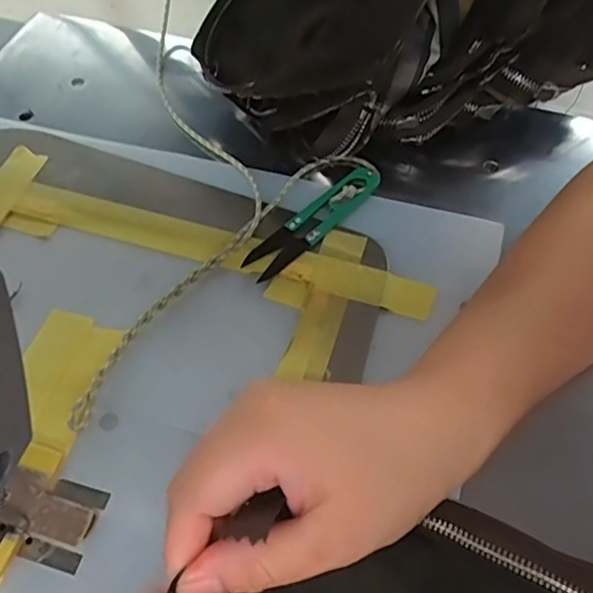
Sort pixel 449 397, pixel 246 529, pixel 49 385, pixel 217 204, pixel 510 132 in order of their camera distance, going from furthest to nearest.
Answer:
pixel 510 132 → pixel 217 204 → pixel 49 385 → pixel 449 397 → pixel 246 529

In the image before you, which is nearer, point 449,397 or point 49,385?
point 449,397

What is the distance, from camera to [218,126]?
1.346 feet

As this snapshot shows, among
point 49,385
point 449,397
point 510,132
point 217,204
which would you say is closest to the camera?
point 449,397

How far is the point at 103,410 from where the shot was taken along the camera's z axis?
27.4 cm

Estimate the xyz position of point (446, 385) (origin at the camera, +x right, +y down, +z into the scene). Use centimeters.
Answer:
(6.1, 3.6, 22.9)

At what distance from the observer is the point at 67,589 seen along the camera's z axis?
0.761ft

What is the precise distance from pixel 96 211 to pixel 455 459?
251mm

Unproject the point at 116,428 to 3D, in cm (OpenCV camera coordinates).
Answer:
(-8.7, 6.4, 27.1)

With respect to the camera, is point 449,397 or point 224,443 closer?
point 224,443

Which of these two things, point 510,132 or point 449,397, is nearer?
point 449,397

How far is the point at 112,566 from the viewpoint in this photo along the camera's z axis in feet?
0.782

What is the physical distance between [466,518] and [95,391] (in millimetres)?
181

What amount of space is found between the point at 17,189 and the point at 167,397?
0.174 m

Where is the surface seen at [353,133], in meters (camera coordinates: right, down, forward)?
(0.034, -0.097, 0.334)

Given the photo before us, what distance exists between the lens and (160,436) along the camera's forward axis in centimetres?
27.1

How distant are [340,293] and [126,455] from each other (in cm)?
13.7

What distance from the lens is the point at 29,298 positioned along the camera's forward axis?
0.307m

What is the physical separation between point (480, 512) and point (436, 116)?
231mm

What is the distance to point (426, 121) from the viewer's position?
13.65 inches

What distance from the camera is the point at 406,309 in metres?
0.306

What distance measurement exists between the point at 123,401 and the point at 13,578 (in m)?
0.086

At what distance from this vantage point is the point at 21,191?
0.349m
